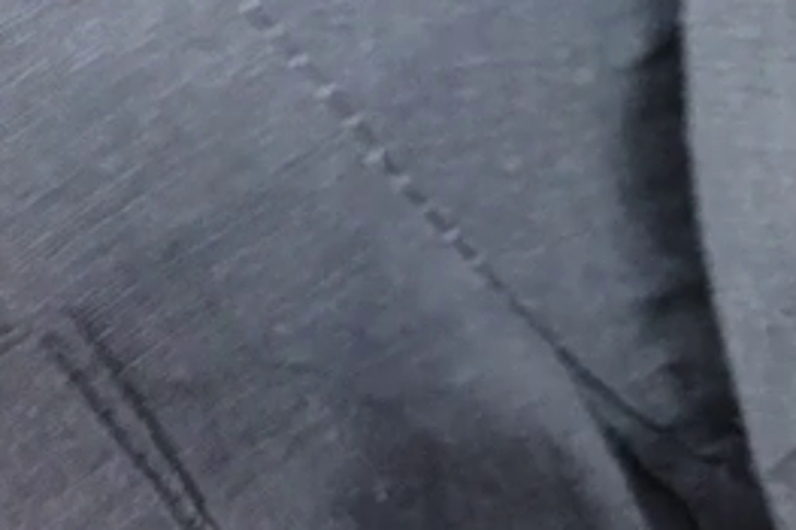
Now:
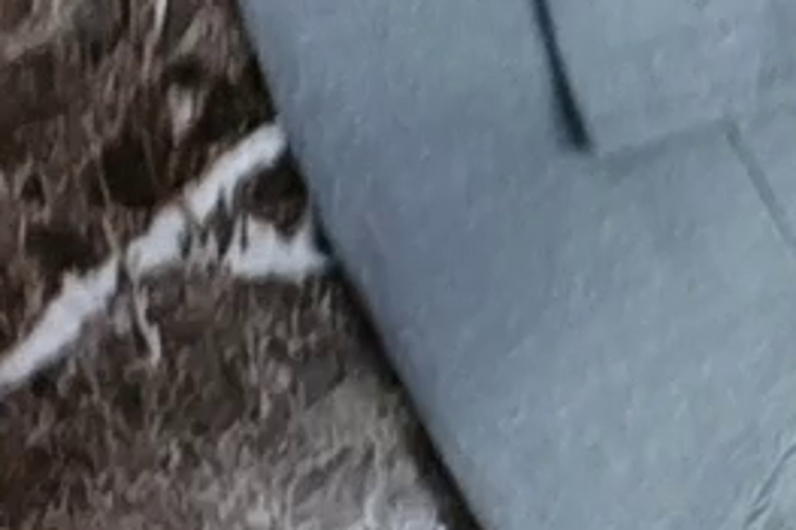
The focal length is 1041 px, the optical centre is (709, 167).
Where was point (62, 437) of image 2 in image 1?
out of view
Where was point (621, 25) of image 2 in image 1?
out of view
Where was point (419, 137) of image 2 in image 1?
out of view
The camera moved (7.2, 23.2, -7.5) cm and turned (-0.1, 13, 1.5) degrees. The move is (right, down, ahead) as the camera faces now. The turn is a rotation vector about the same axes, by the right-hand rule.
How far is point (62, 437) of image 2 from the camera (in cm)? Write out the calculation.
Match in image 1: out of view, so can't triangulate
Depth by eye ≈ 14.0 cm
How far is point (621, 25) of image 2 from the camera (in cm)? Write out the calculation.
Match in image 1: out of view, so can't triangulate
Depth by eye ≈ 20.5 cm
